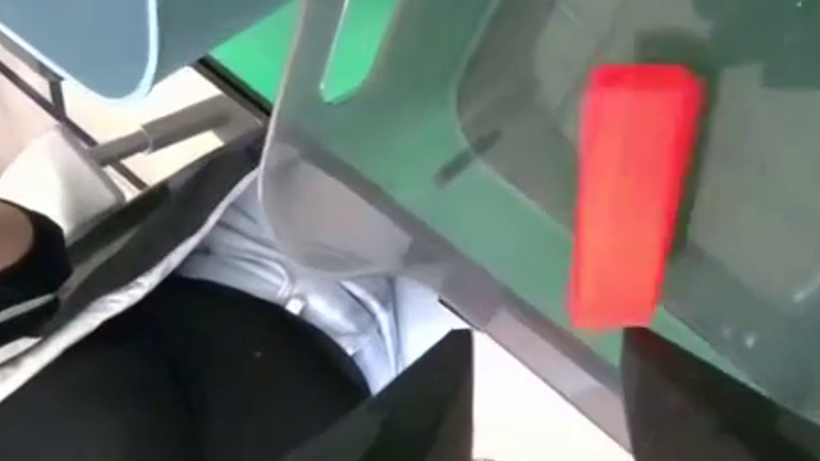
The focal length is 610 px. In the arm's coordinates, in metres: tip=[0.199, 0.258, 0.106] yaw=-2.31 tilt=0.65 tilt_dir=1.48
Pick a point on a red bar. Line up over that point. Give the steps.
Red bar: pixel (634, 189)
Going straight down, the gripper lands at: (714, 95)
Offset right in the image ≈ -0.013 m
Offset up in the image ≈ -0.028 m
Image right, in the arm's axes = (cos(yaw), sin(yaw)) = (cos(-2.31), sin(-2.31)) = (-0.674, -0.739)
Image up, in the arm's axes = (-sin(yaw), cos(yaw)) = (0.739, -0.674)
Move = offset right * image right + offset up * image up = -0.013 * (-0.674, -0.739) + (-0.028) * (0.739, -0.674) = (-0.012, 0.028) m
Goal = tip + move = (0.199, 0.258) + (-0.012, 0.028) = (0.187, 0.286) m
Distance to move = sqrt((-0.012)^2 + 0.028^2) = 0.030 m
Lined up to begin with (within 0.02 m)? 0.030 >= 0.02, so no
